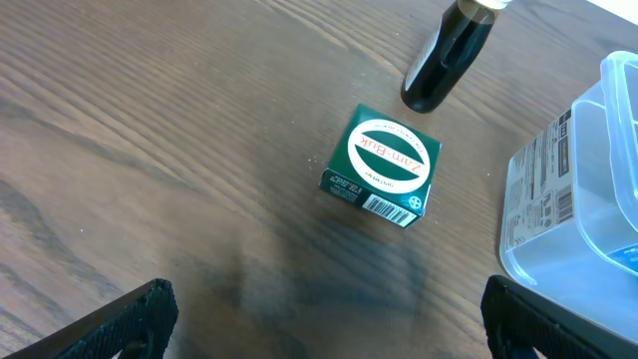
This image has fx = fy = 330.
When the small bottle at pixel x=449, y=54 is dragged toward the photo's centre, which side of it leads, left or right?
Left
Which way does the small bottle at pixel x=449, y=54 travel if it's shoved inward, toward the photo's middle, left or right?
Left
